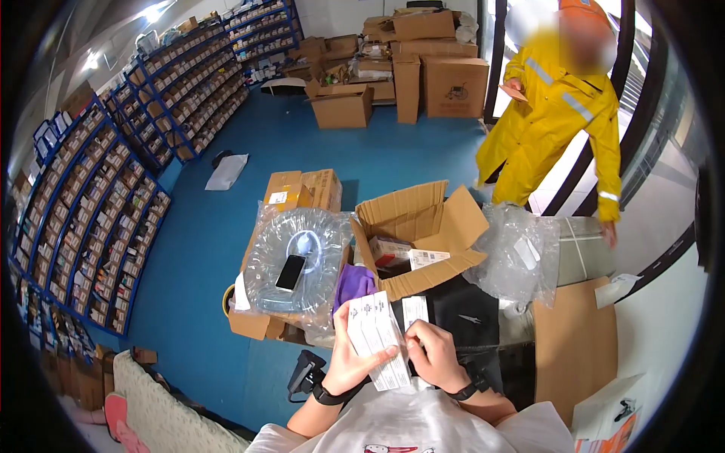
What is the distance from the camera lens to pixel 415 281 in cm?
51.9

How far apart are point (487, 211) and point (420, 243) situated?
26.6 cm

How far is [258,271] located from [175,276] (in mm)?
1567

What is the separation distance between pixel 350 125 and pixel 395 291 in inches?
91.07

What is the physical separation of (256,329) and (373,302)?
2.737ft

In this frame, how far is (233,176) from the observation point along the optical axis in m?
2.246

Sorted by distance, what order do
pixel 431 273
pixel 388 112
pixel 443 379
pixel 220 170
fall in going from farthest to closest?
1. pixel 388 112
2. pixel 220 170
3. pixel 431 273
4. pixel 443 379

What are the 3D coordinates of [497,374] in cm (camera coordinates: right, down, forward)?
(20.1, 23.5, 23.5)

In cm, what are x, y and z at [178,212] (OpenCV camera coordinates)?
(-202.2, -2.3, 199.8)

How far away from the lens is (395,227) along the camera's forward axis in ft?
2.385

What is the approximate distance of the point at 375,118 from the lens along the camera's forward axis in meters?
2.507

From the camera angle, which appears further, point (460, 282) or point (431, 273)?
point (460, 282)

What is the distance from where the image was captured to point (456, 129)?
2293 millimetres

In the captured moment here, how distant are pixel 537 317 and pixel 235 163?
9.088 feet

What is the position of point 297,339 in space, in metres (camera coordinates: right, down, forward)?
(-0.317, 0.624, 1.008)

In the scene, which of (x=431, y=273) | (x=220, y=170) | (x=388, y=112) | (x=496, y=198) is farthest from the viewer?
(x=388, y=112)

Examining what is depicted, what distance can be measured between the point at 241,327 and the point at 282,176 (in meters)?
1.032

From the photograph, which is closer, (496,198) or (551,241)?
(551,241)

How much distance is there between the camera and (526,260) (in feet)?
1.751

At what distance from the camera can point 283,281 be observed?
2.411 feet

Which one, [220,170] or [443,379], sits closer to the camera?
[443,379]

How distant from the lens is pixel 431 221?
755 mm

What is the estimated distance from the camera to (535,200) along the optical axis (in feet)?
5.238
